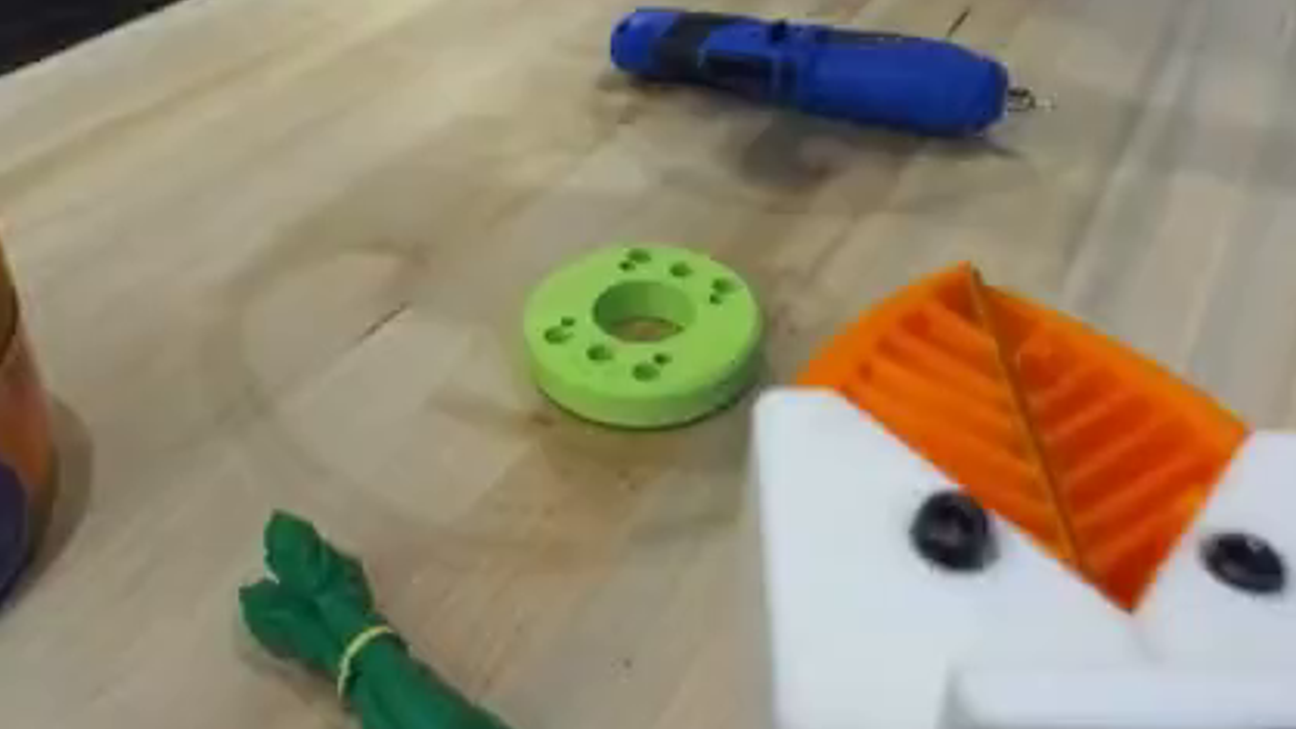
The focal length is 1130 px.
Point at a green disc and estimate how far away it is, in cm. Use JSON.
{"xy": [643, 321], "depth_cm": 44.3}
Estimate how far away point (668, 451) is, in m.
0.39
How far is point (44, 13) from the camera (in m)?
2.81
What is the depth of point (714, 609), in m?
0.34
